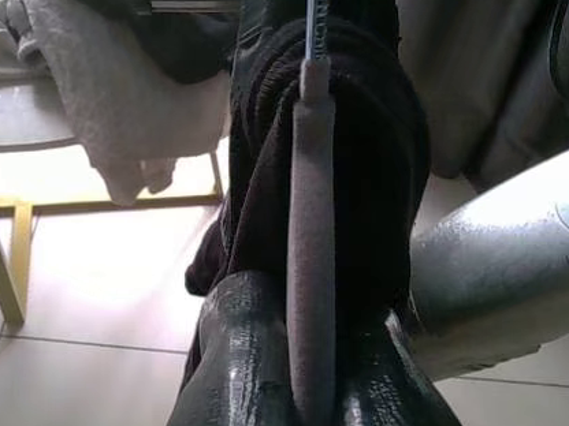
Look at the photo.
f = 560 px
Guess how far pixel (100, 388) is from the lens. 824 mm.
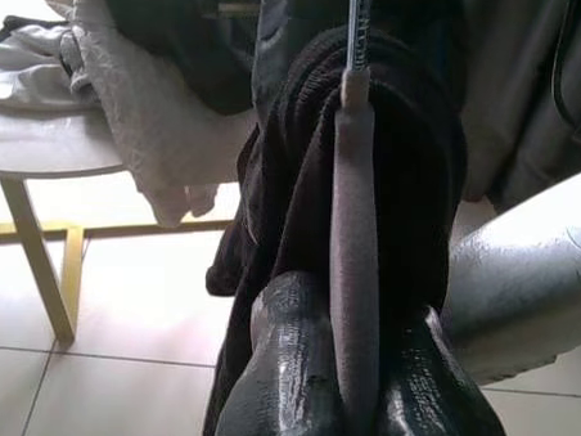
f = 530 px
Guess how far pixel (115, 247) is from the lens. 995 mm.
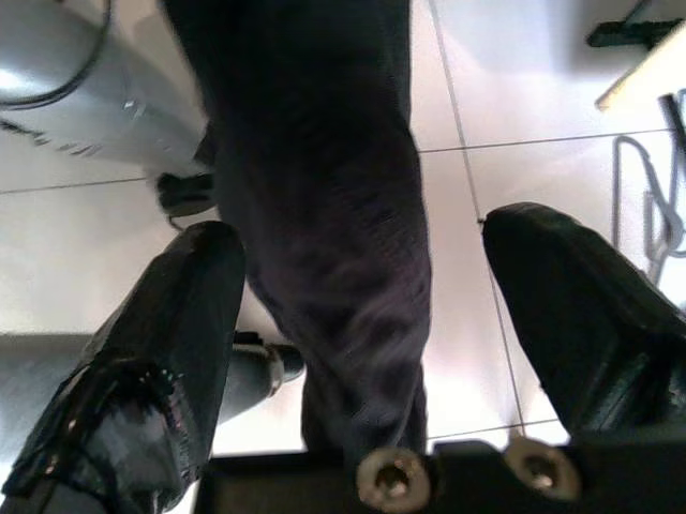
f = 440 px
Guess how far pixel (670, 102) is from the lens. 937 mm.
